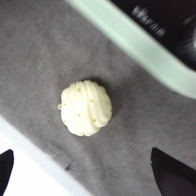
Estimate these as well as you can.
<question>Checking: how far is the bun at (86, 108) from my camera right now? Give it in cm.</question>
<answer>about 19.7 centimeters</answer>
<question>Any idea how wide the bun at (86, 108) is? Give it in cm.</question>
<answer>about 5.4 centimeters</answer>
